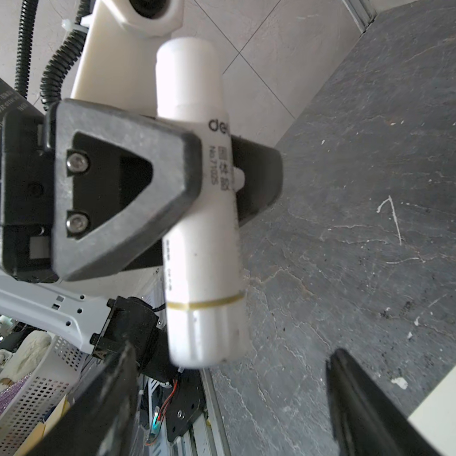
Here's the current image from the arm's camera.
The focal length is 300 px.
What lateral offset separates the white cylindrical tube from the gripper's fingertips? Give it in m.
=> 0.006 metres to the left
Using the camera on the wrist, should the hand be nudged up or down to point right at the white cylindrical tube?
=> up
